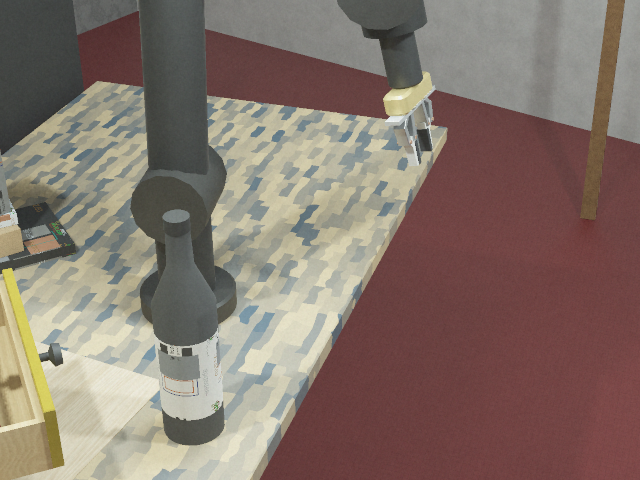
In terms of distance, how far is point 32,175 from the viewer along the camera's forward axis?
6.504ft

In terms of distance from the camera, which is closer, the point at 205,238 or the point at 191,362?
the point at 191,362

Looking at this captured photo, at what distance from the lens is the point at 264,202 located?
74.40 inches

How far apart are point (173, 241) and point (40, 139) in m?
0.955

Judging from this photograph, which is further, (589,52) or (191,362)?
(589,52)

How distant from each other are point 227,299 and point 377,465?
3.906 feet

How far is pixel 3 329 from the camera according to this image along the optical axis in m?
1.377

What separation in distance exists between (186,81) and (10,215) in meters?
0.452

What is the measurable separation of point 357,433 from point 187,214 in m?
1.602

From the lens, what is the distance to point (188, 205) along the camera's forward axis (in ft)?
4.826

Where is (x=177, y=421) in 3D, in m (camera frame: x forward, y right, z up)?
(1.352, -0.172, -0.219)

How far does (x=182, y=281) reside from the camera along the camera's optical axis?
1266mm

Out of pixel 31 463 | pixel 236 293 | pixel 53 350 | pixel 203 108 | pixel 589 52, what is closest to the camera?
pixel 31 463

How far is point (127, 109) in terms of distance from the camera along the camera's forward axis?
2.221 metres

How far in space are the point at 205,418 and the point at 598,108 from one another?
7.835 ft

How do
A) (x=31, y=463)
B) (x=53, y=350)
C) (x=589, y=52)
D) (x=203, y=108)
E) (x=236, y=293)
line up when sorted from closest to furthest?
(x=31, y=463)
(x=53, y=350)
(x=203, y=108)
(x=236, y=293)
(x=589, y=52)

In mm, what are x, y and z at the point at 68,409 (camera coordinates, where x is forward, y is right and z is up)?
(1426, -320, -216)

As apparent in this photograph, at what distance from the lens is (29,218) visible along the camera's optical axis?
71.31 inches

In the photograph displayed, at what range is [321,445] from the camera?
2714mm

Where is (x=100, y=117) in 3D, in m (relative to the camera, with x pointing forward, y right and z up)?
(2.190, -0.429, 0.239)

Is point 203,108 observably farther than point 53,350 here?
Yes

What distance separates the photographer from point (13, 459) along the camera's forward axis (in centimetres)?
114.2

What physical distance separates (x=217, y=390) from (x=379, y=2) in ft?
1.638
